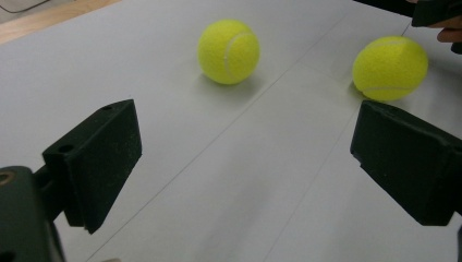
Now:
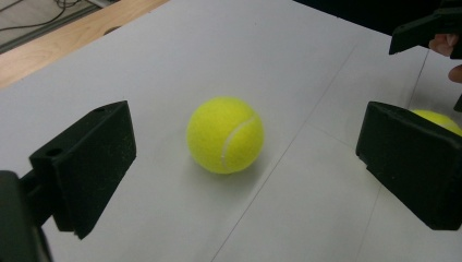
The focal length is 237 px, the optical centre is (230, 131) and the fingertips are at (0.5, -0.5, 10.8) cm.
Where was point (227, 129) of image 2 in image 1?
[229, 35]
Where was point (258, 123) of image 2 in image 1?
[255, 38]
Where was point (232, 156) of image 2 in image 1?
[233, 58]
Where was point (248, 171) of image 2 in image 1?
[247, 86]
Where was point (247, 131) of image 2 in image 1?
[246, 39]
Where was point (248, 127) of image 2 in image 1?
[247, 37]
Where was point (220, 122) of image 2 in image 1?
[224, 30]
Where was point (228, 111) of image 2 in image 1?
[230, 24]
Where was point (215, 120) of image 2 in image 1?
[220, 28]
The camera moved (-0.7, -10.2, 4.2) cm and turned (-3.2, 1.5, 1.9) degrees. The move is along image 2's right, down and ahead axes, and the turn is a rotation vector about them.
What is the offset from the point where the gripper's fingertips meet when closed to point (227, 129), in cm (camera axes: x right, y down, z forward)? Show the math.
In image 1: (229, 35)
Lens distortion: small
Without the rotation = (229, 35) rotated by (3.2, -1.5, -1.9) degrees = (219, 19)
Disparity in y = 19 - 129 = -110 px
Pixels from centre = 19 - 131 = -112 px
Depth = (focal length · move down - pixels from centre · move ahead) / disparity = (237 · (-10.2) - (-112) · 4.2) / (-110) = (-2417.4 - (-470.4)) / (-110) = -1947 / (-110) = 17.7 cm
Right of the camera = (x - centre x) · depth / focal length = (227 - 230) · 17.7 / 237 = -0.2 cm
Down from the camera = (y - centre y) · depth / focal length = (129 - 131) · 17.7 / 237 = -0.1 cm
Offset = (right, down, depth) - fingertips = (-0.2, -0.1, 17.7) - (0.5, -0.5, 10.8) = (-0.7, 0.4, 6.9) cm
If I closed now, would that point be between the fingertips? no
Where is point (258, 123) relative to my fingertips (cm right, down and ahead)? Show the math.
In image 1: (255, 38)
Lens distortion: small
Without the rotation = (255, 38) rotated by (3.2, -1.5, -1.9) degrees = (246, 22)
Disparity in y = 22 - 123 = -101 px
Pixels from centre = 22 - 131 = -109 px
Depth = (focal length · move down - pixels from centre · move ahead) / disparity = (237 · (-10.2) - (-109) · 4.2) / (-101) = (-2417.4 - (-457.8)) / (-101) = -1959.6 / (-101) = 19.4 cm
Right of the camera = (x - centre x) · depth / focal length = (258 - 230) · 19.4 / 237 = 2.3 cm
Down from the camera = (y - centre y) · depth / focal length = (123 - 131) · 19.4 / 237 = -0.7 cm
Offset = (right, down, depth) - fingertips = (2.3, -0.7, 19.4) - (0.5, -0.5, 10.8) = (1.8, -0.2, 8.6) cm
If I closed now, would that point be between the fingertips? no
